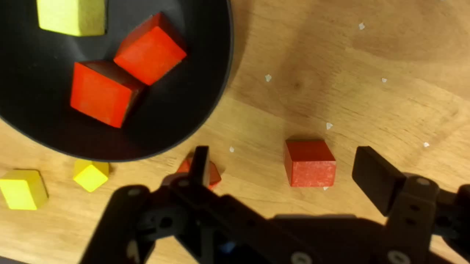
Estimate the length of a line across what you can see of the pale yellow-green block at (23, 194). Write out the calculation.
Actual size ≈ 4.0 cm
Edges: (23, 169), (23, 209)
Apparent size = 209 - 169 = 40 px
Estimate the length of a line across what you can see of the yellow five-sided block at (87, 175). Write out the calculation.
Actual size ≈ 3.1 cm
Edges: (73, 174), (107, 178)
Apparent size = √((107 - 73)² + (178 - 174)²) = 34 px
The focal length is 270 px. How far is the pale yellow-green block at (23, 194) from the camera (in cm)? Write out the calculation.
Depth = focal length × actual size / apparent size = 270 × 4.0 / 40 = 27.0 cm
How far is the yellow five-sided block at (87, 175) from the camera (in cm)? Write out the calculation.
Depth = focal length × actual size / apparent size = 270 × 3.1 / 34 = 24.6 cm
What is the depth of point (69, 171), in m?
0.275
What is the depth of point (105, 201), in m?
0.291
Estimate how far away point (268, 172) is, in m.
0.269
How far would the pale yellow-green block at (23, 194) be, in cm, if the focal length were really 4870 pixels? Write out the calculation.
Depth = focal length × actual size / apparent size = 4870 × 4.0 / 40 = 487.0 cm
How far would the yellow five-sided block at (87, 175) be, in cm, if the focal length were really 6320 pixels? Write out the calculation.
Depth = focal length × actual size / apparent size = 6320 × 3.1 / 34 = 576.2 cm
